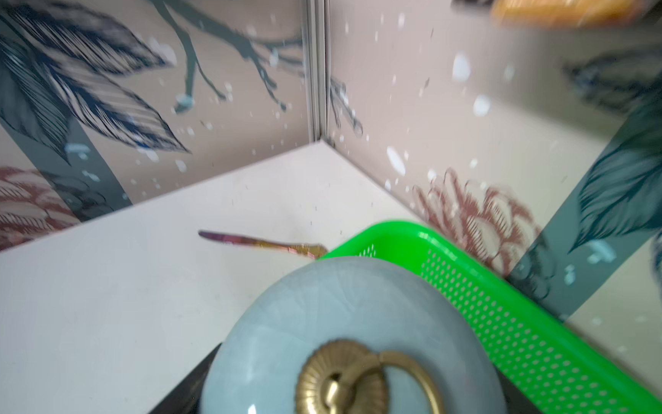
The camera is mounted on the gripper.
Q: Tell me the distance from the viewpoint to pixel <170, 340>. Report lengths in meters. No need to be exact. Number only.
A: 0.34
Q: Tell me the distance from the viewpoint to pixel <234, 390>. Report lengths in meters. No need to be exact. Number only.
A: 0.06
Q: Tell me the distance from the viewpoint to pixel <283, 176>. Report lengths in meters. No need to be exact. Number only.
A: 0.58
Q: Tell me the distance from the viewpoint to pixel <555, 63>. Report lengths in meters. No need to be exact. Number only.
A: 0.29
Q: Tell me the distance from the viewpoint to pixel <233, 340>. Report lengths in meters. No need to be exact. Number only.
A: 0.07
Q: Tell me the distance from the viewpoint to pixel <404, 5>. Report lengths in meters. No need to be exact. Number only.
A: 0.42
